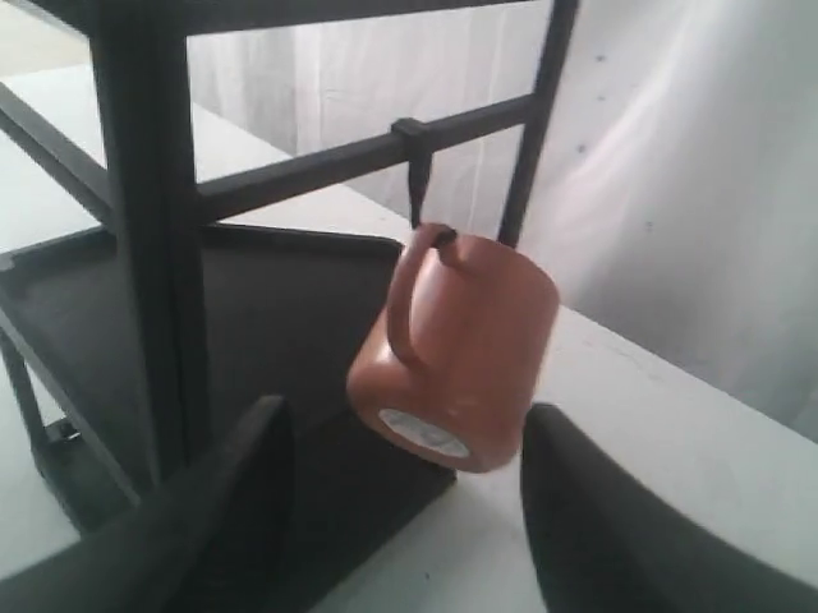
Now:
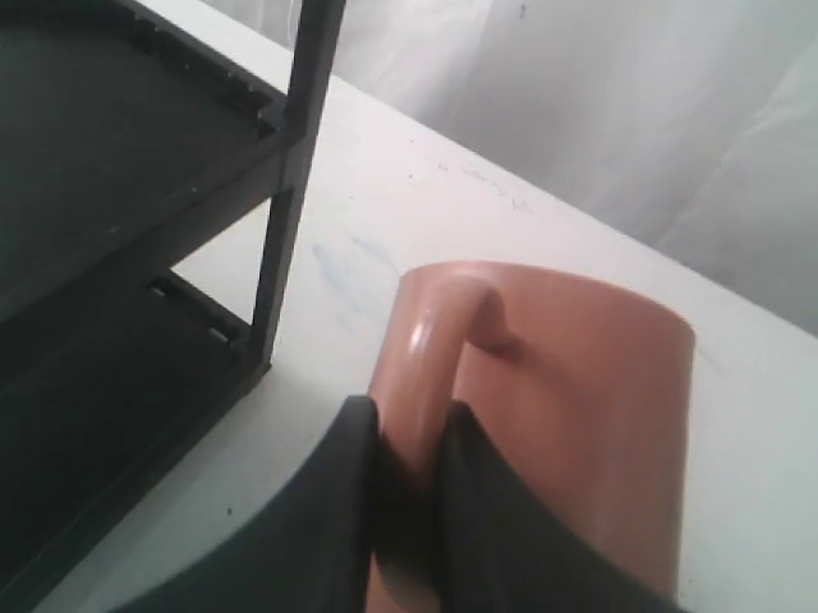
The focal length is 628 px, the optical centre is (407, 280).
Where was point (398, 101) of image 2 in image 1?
hidden
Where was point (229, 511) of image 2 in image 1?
[427, 575]
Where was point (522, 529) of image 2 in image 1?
on the gripper
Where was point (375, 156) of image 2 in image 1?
hidden
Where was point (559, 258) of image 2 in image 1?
[688, 423]
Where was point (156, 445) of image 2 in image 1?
[382, 520]
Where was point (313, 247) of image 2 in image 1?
hidden
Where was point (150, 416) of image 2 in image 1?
[377, 502]
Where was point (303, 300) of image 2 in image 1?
hidden
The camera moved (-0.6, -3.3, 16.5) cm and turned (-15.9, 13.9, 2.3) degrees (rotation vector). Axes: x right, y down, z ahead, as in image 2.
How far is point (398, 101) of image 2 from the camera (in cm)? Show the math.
Same point in image 1: hidden, so can't triangulate
Depth by eye ≈ 67.4 cm
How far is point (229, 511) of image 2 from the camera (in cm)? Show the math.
Same point in image 1: (427, 575)
Lens distortion: small
Without the rotation = (427, 575) rotated by (15.9, -13.9, -2.3) degrees = (284, 387)
Disparity in y = 387 − 511 = -124 px
Pixels from centre = 387 − 280 = 107 px
Depth = (focal length × move down − pixels from centre × move ahead) / disparity = (628 × (-3.3) − 107 × 16.5) / (-124) = (-2072.4 − 1765.5) / (-124) = -3837.9 / (-124) = 31.0 cm
